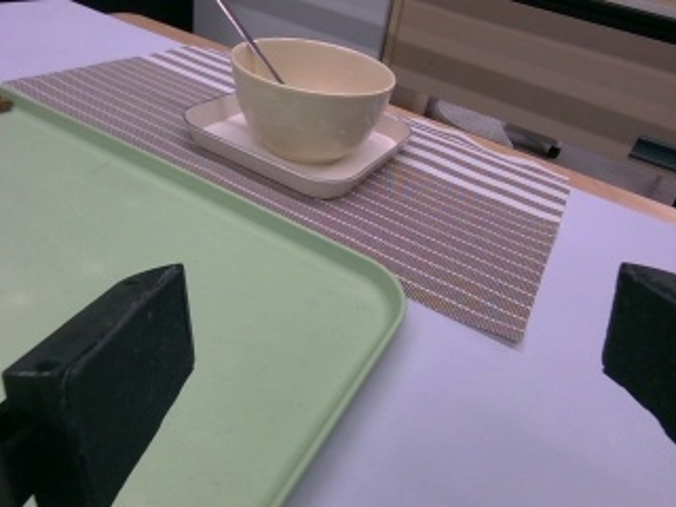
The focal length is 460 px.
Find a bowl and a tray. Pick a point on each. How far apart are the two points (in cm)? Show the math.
Bowl: pixel (311, 117), depth ~ 30.3 cm
Tray: pixel (51, 212), depth ~ 25.6 cm
Gap in the image plane ~ 15.6 cm
Depth gap = 30.3 - 25.6 = 4.7 cm
Distance = sqrt(gap in the image plane**2 + depth gap**2) = sqrt(15.6**2 + 4.7**2) = 16.3 cm
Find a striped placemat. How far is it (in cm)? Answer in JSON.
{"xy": [451, 216], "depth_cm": 33.5}
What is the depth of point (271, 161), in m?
0.319
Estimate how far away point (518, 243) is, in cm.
32.2
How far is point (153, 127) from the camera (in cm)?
35.9
